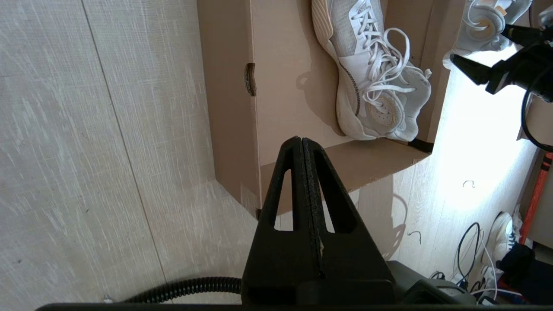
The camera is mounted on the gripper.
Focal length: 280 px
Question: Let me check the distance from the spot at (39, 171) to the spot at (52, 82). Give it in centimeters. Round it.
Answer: 9 cm.

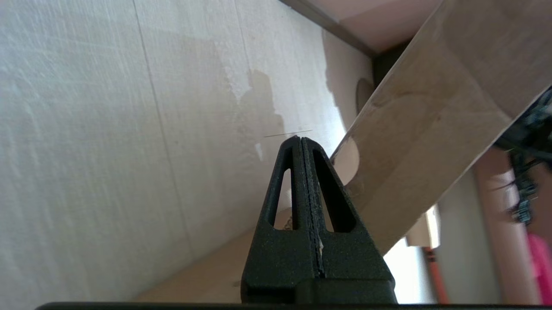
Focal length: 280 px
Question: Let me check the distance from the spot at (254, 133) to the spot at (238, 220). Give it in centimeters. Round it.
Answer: 15 cm.

